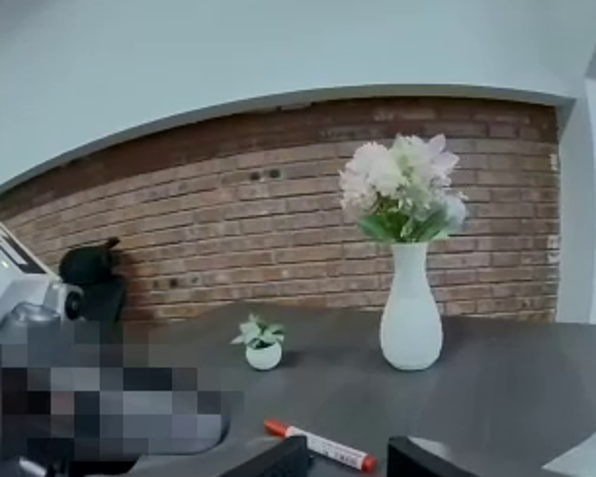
What's the distance from my viewpoint to point (593, 370) in inches? Round it.
Answer:
11 inches
what depth is point (245, 253) at
Use inches. Round it.
Answer:
42 inches
Need the closer of point (305, 63) and point (231, 358) to the camera.
Answer:
Point (231, 358)
I'd like to know the distance between point (305, 63) and point (245, 253). Use inches. Round it.
Answer:
26 inches
